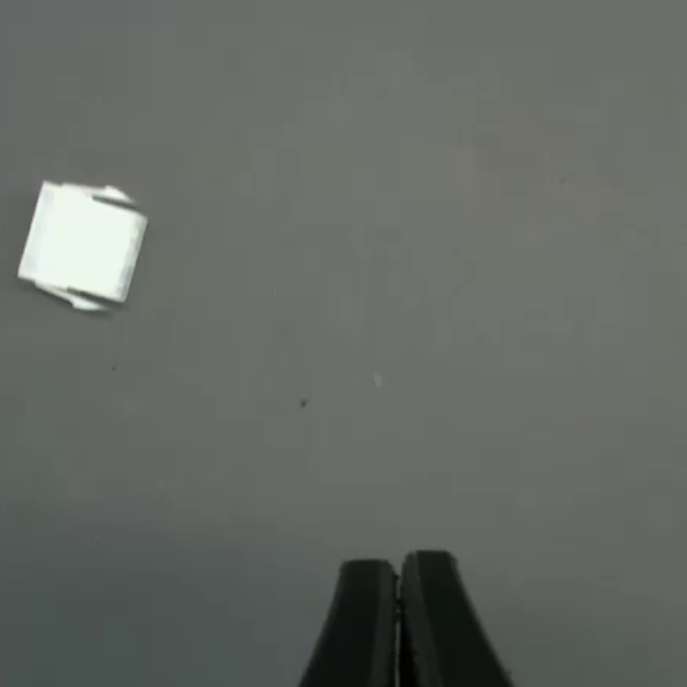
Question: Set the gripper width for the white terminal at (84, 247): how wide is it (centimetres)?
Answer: roughly 2.7 cm

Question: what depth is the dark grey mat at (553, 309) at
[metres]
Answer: Roughly 0.241 m from the viewpoint.

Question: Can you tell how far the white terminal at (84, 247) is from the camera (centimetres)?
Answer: The white terminal at (84, 247) sits about 23.5 cm away.

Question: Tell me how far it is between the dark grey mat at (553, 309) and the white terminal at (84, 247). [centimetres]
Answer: That's roughly 12.0 cm.

